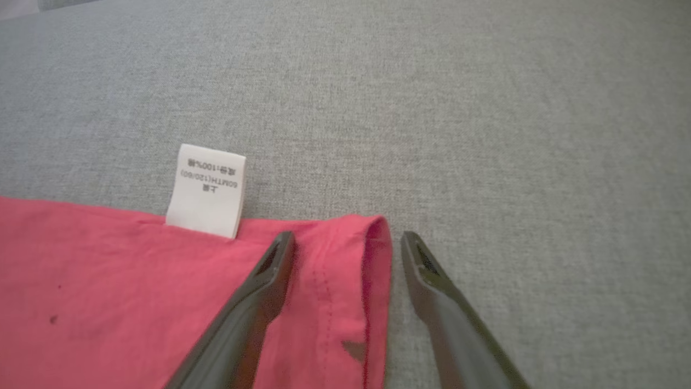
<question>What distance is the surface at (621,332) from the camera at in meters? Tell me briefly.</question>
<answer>Close to 0.094 metres.</answer>
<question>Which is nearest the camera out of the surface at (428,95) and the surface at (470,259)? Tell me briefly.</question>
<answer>The surface at (470,259) is closer to the camera.</answer>
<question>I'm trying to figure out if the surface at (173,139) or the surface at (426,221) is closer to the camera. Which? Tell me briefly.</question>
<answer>The surface at (426,221) is closer.</answer>
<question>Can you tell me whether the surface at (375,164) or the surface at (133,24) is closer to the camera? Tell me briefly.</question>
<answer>It's the surface at (375,164).</answer>
